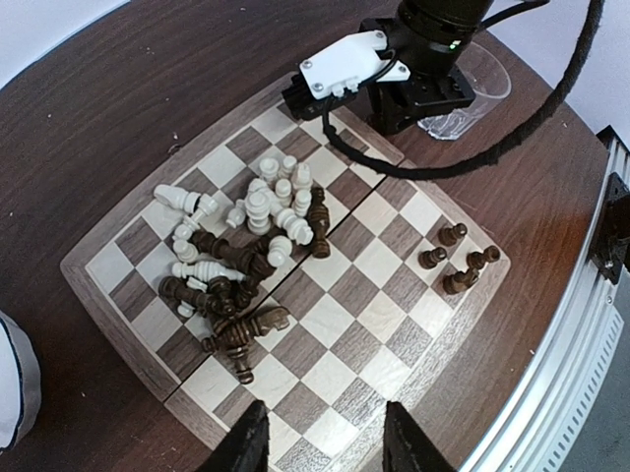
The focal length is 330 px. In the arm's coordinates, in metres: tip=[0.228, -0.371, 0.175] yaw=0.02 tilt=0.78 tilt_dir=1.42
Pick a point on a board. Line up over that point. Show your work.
Board: pixel (375, 329)
Where the gripper would land: (295, 383)
Gap right in the picture ≈ 0.060 m
Gap up in the picture ≈ 0.040 m
Picture right, in the arm's axes = (cos(yaw), sin(yaw)) = (cos(0.02), sin(0.02)) = (1.000, 0.020)
Picture up, in the arm's axes = (-sin(yaw), cos(yaw)) = (-0.020, 1.000)
Move = gap right × picture right + gap up × picture up = 0.060 × (1.000, 0.020) + 0.040 × (-0.020, 1.000) = (0.059, 0.041) m
New position = tip + move = (0.228, -0.371) + (0.059, 0.041) = (0.287, -0.330) m
Distance to move = √(0.059² + 0.041²) = 0.072 m
Lined up already (within 0.02 m)? 0.072 ≥ 0.02, so no
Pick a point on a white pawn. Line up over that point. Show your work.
White pawn: pixel (281, 246)
Where the gripper would land: (295, 383)
Gap right in the picture ≈ -0.013 m
Gap up in the picture ≈ 0.092 m
Picture right, in the arm's axes = (cos(yaw), sin(yaw)) = (cos(0.02), sin(0.02)) = (1.000, 0.020)
Picture up, in the arm's axes = (-sin(yaw), cos(yaw)) = (-0.020, 1.000)
Move = gap right × picture right + gap up × picture up = -0.013 × (1.000, 0.020) + 0.092 × (-0.020, 1.000) = (-0.015, 0.092) m
New position = tip + move = (0.228, -0.371) + (-0.015, 0.092) = (0.213, -0.279) m
Distance to move = √((-0.015)² + 0.092²) = 0.093 m
Lined up already (within 0.02 m)? 0.093 ≥ 0.02, so no
